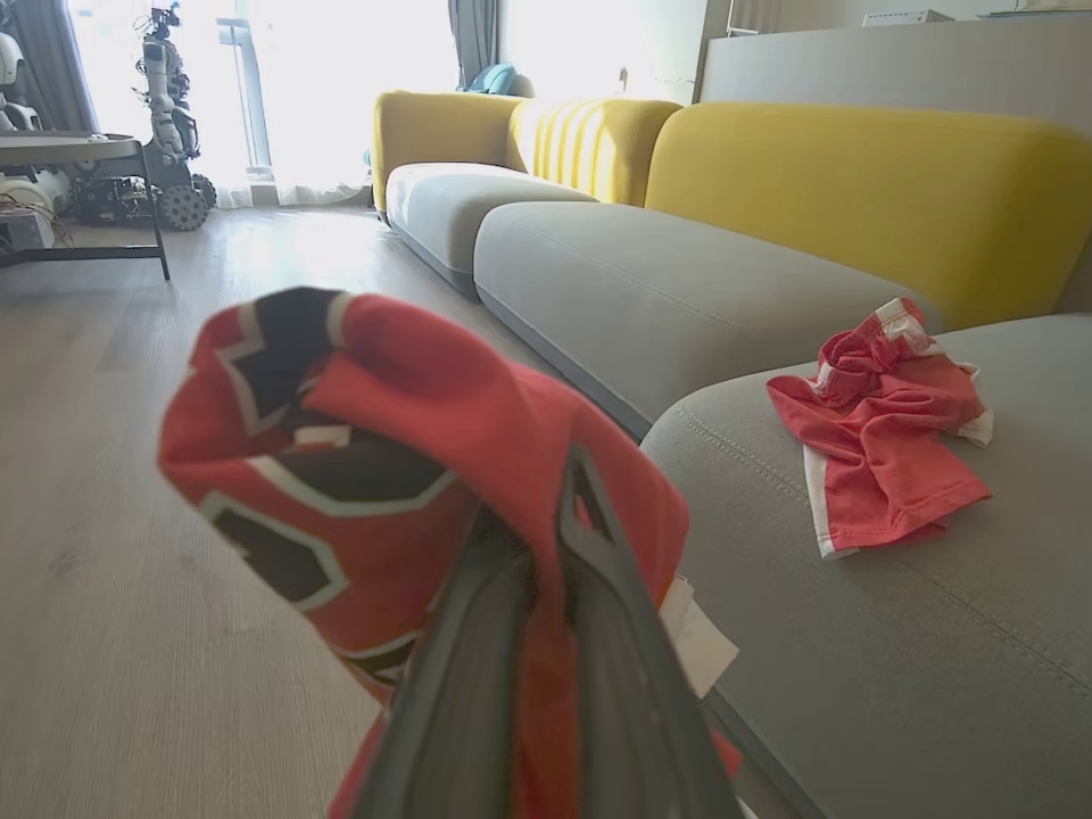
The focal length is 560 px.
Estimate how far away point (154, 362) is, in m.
1.42
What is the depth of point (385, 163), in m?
2.83
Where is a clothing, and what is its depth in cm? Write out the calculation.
Pixel: (890, 396)
Endpoints: (804, 454), (978, 397)
Size in pixels = sqrt((978 - 804)^2 + (454 - 397)^2) = 183 px
Real size: about 15.3 cm
Distance = focal length * real size / size in pixels = 560 * 15.3 / 183 = 46.8 cm
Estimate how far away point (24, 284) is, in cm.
193.5
